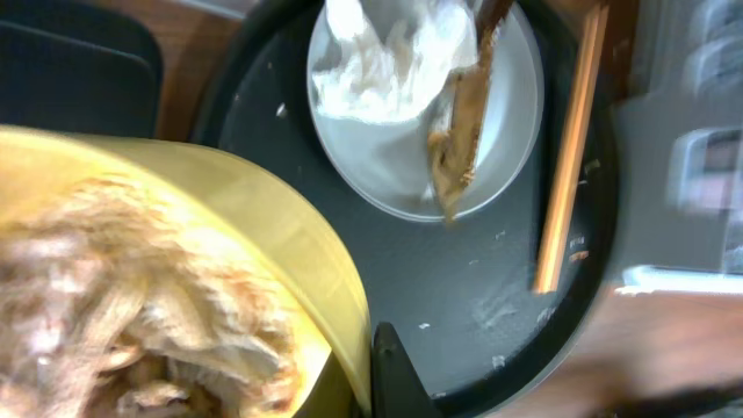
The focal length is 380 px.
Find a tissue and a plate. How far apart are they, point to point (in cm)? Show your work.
Tissue: pixel (383, 85), depth: about 24.8 cm
Plate: pixel (377, 155), depth: about 27.7 cm
Gap across the image: about 4.2 cm
Depth gap = 27.7 - 24.8 = 2.9 cm
Total distance = sqrt(gap across the image^2 + depth gap^2) = sqrt(4.2^2 + 2.9^2) = 5.1 cm
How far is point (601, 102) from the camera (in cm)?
33.1
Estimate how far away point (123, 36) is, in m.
0.217
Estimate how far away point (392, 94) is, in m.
0.252
